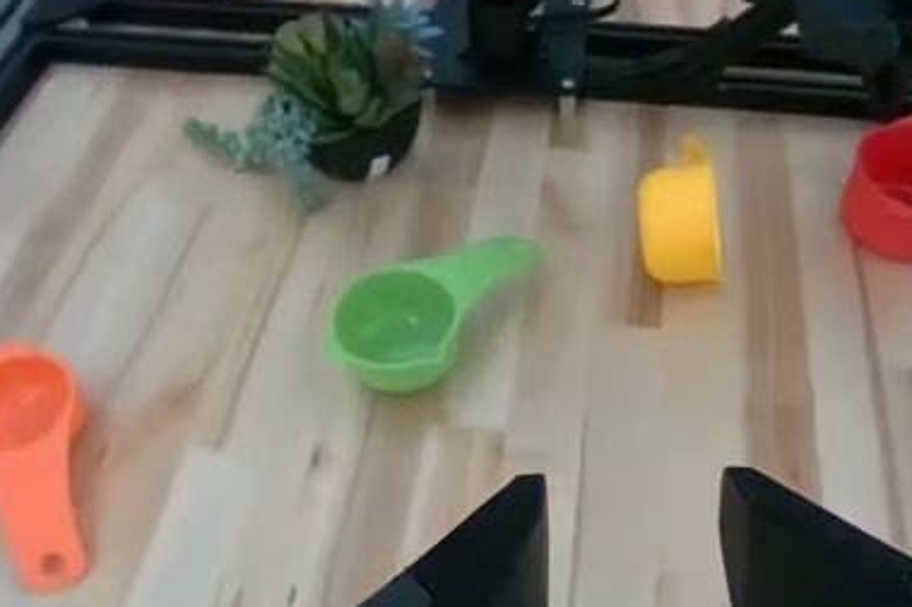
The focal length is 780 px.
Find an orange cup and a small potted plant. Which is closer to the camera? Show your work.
Orange cup: at (15, 413), depth ≈ 42.4 cm
Small potted plant: at (338, 121), depth ≈ 49.0 cm
Compare the depths: 42.4 < 49.0
Closer to the camera: orange cup
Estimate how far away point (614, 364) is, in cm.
47.4
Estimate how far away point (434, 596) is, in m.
0.069
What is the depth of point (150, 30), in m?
0.632
